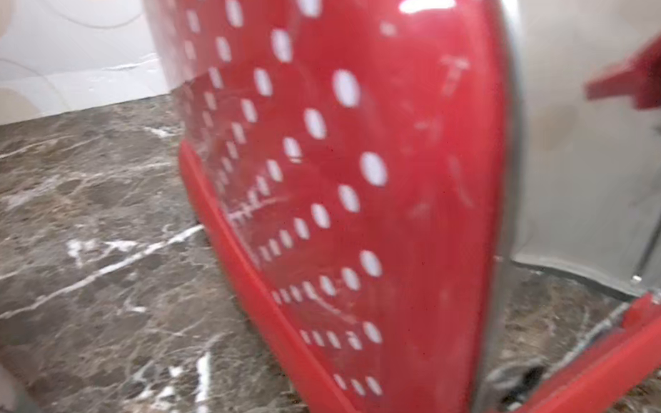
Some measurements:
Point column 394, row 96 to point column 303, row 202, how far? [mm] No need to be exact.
approx. 51 mm

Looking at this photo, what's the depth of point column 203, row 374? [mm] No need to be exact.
approx. 229 mm

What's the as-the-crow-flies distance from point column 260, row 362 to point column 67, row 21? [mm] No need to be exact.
approx. 360 mm

